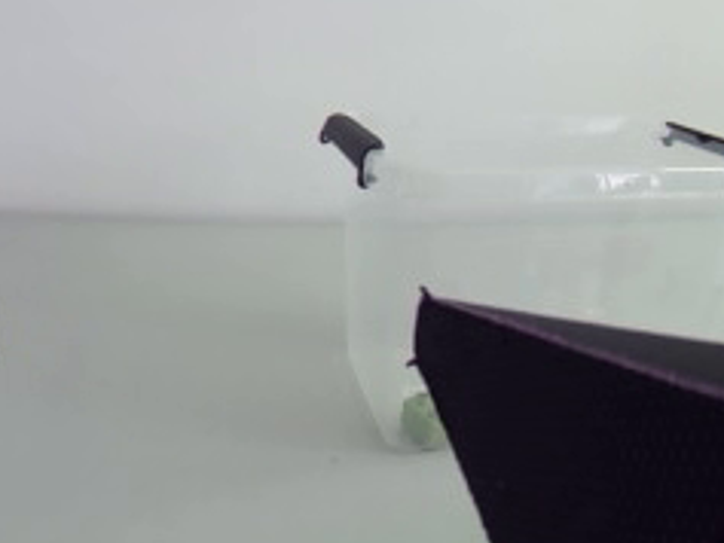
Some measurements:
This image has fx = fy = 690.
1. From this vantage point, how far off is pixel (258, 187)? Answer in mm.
797 mm
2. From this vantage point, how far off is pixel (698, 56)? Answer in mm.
863 mm
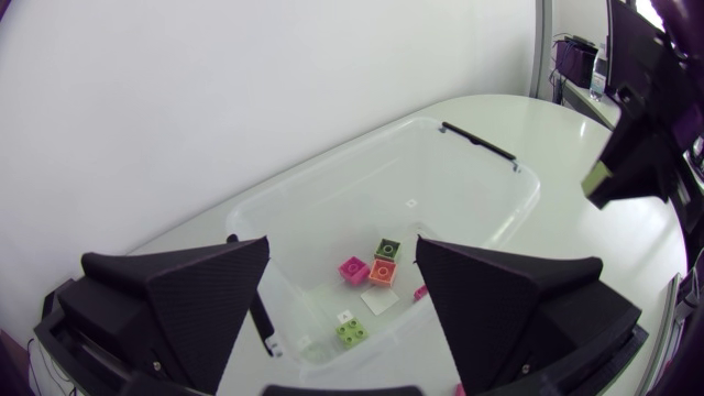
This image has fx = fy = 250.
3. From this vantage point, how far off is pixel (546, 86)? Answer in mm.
658 mm
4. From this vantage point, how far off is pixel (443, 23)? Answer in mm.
614 mm
